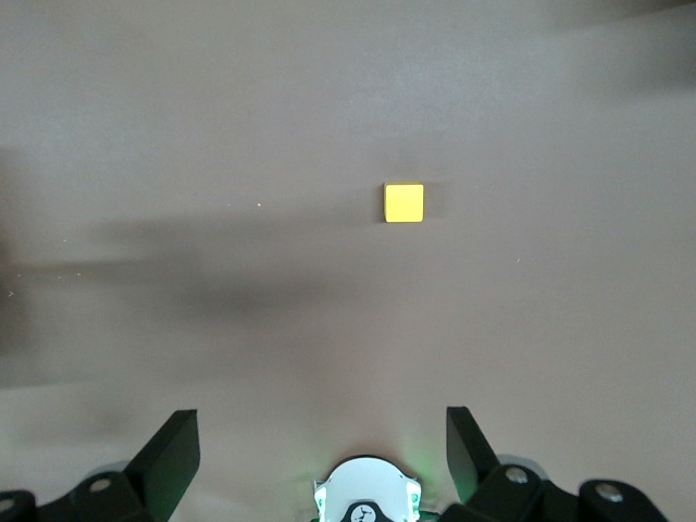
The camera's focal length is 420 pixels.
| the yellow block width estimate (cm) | 5.2 |
